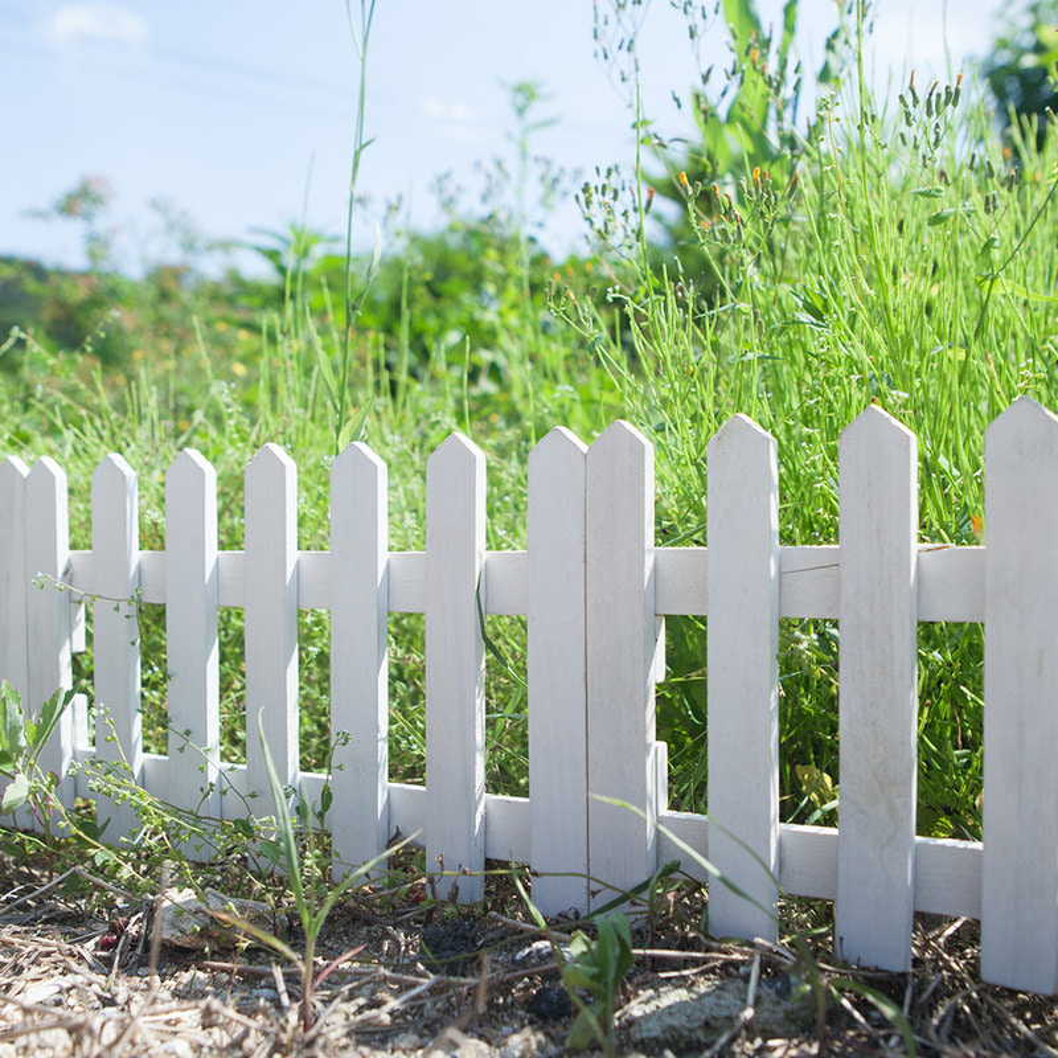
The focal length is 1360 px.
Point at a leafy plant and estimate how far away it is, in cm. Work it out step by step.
Location: (302, 894)
Opposite edges: (259, 714), (310, 1026)
Apparent span = √((310 - 259)² + (1026 - 714)²) = 316 px
True span ≈ 16.3 cm
Depth = focal length · true span / apparent span = 1360 · 16.3 / 316 = 70.2 cm
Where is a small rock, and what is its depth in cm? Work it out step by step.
Location: (716, 1013)
Opposite edges: (632, 1022), (811, 1004)
Apparent span = √((811 - 632)² + (1022 - 1004)²) = 180 px
True span ≈ 9.0 cm
Depth = focal length · true span / apparent span = 1360 · 9.0 / 180 = 68.0 cm
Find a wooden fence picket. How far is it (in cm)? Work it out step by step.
Location: (878, 693)
Opposite edges: (874, 963), (878, 407)
Apparent span = √((878 - 874)² + (963 - 407)²) = 556 px
True span ≈ 29.1 cm
Depth = focal length · true span / apparent span = 1360 · 29.1 / 556 = 71.2 cm
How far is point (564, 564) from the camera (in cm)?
79.3
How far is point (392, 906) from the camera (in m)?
0.812
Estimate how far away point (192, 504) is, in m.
0.921
